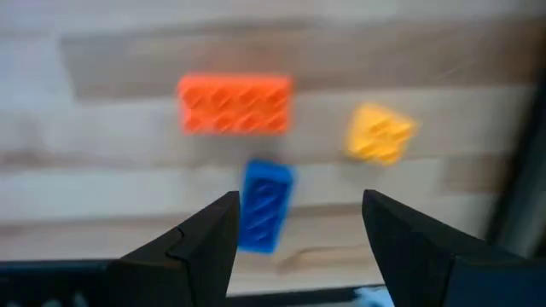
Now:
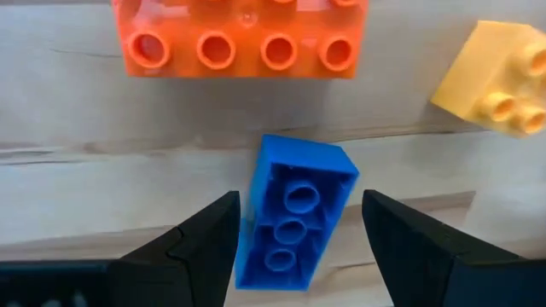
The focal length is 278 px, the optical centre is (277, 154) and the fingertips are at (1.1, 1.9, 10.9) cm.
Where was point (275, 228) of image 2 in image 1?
[252, 214]
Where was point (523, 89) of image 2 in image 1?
[381, 140]
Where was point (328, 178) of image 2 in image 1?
[276, 184]
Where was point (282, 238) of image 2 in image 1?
[256, 220]
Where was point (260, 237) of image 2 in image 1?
[245, 219]
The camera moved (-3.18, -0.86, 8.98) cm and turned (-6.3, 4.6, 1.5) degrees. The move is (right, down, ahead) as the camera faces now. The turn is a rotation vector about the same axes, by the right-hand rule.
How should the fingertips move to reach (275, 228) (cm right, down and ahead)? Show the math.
Same point in image 1: (252, 214)
Lens distortion: small
Corrected for the turn = (252, 214) rotated by (6.3, -4.6, -1.5) degrees = (231, 184)
Disparity in x = 231 - 275 = -44 px
Pixels from centre = 231 - 277 = -46 px
Depth = (focal length × move right - pixels from centre × move ahead) / disparity = (278 × (-3.18) - (-46) × 8.98) / (-44) = (-884.04 - (-413.08)) / (-44) = -470.96 / (-44) = 10.7 cm
Right of the camera = (x - centre x) × depth / focal length = (275 - 277) × 10.7 / 278 = -0.1 cm
Down from the camera = (y - centre y) × depth / focal length = (228 - 154) × 10.7 / 278 = 2.8 cm
Offset = (right, down, depth) - fingertips = (-0.1, 2.8, 10.7) - (1.1, 1.9, 10.9) = (-1.2, 0.9, -0.2) cm
Would the fingertips close on that exact spot? yes
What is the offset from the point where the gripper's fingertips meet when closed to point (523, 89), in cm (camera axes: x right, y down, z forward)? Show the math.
Same point in image 1: (381, 140)
Lens distortion: small
Corrected for the turn = (381, 140) rotated by (6.3, -4.6, -1.5) degrees = (357, 107)
Disparity in x = 357 - 523 = -166 px
Pixels from centre = 357 - 277 = 80 px
Depth = (focal length × move right - pixels from centre × move ahead) / disparity = (278 × (-3.18) - 80 × 8.98) / (-166) = (-884.04 - 718.4) / (-166) = -1602.44 / (-166) = 9.7 cm
Right of the camera = (x - centre x) × depth / focal length = (523 - 277) × 9.7 / 278 = 8.6 cm
Down from the camera = (y - centre y) × depth / focal length = (89 - 154) × 9.7 / 278 = -2.3 cm
Offset = (right, down, depth) - fingertips = (8.6, -2.3, 9.7) - (1.1, 1.9, 10.9) = (7.5, -4.2, -1.2) cm
Would the fingertips close on that exact spot? no
